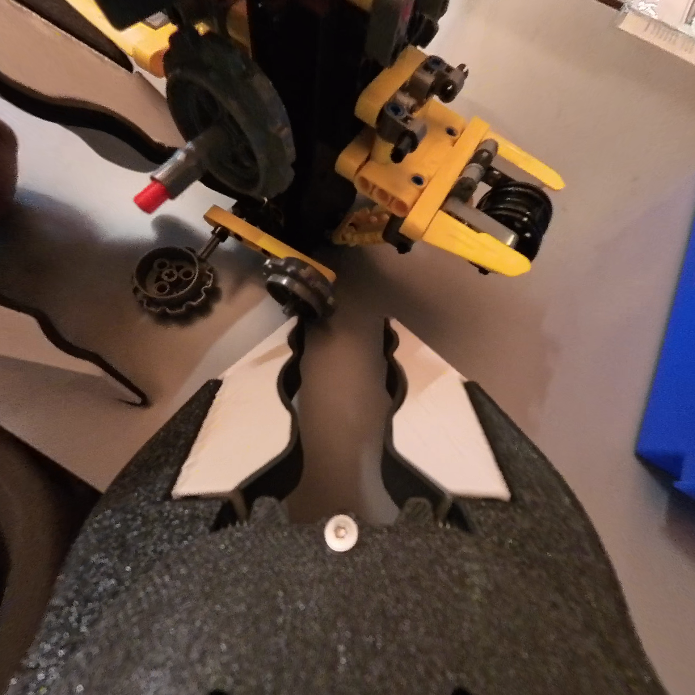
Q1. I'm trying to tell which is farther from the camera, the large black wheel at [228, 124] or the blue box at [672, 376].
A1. blue box

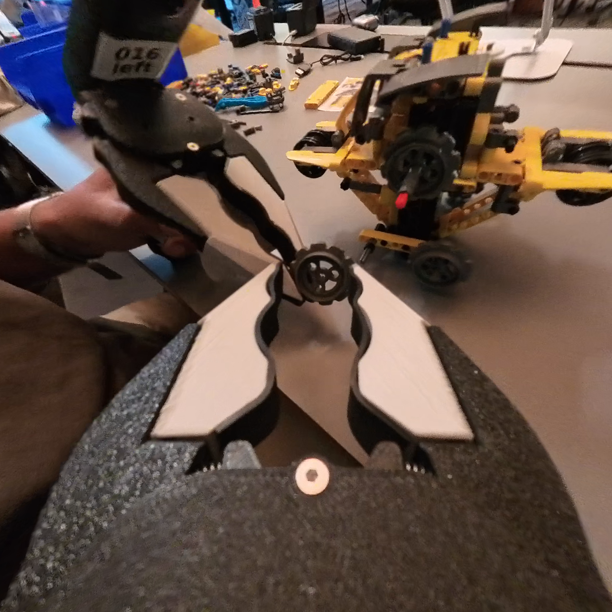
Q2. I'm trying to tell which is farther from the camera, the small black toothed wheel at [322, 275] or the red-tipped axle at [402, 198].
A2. small black toothed wheel

